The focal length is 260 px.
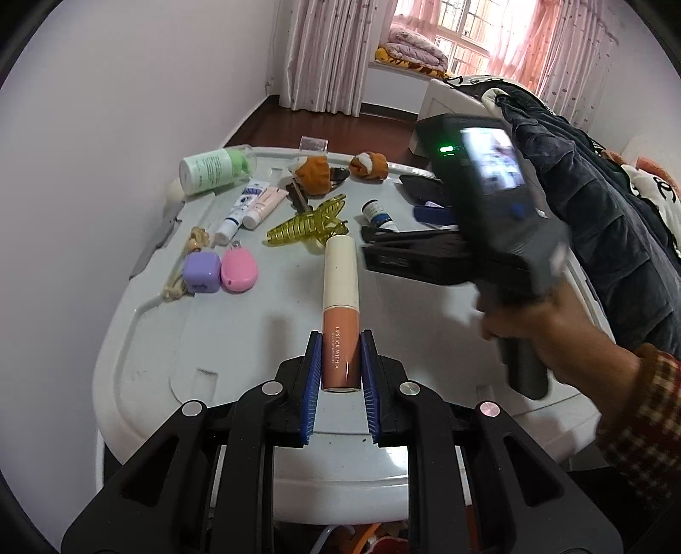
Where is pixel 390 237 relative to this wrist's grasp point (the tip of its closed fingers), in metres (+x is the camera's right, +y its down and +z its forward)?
(0.036, -0.064, 0.060)

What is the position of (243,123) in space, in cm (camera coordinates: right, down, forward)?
(-51.2, -79.5, 112.3)

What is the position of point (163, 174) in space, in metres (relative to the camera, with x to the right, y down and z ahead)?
(-0.466, -0.267, 0.528)

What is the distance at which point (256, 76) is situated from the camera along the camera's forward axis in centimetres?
111.6

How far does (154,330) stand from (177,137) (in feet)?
2.12

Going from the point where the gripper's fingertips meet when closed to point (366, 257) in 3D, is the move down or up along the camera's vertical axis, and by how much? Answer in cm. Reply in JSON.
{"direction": "up", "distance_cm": 4.8}

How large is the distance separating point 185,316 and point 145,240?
18.84 inches

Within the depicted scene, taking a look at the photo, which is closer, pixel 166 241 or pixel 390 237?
pixel 390 237

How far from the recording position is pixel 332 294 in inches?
4.96

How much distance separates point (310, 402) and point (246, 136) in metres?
1.48

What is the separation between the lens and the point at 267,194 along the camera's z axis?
0.29 metres

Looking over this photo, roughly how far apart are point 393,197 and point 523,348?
0.27 meters

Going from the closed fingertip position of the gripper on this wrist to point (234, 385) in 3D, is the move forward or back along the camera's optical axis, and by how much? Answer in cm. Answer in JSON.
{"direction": "forward", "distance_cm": 3.4}

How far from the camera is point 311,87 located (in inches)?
57.44

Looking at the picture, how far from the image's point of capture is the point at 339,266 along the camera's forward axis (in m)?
0.14

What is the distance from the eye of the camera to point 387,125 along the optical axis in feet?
5.50

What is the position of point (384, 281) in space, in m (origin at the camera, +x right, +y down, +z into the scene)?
(0.041, 0.004, 0.251)

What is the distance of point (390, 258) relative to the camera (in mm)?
163

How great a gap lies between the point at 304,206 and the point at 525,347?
10.24 inches

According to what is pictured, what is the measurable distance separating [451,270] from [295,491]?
0.17 meters

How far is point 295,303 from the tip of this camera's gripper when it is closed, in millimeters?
97

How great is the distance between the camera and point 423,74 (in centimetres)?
147.9

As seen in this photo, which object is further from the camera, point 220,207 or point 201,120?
point 201,120

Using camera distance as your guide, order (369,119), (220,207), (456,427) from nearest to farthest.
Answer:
(456,427)
(220,207)
(369,119)

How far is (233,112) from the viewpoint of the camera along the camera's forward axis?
0.96 m

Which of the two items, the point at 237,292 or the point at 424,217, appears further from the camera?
the point at 424,217

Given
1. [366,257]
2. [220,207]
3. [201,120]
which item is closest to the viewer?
[366,257]
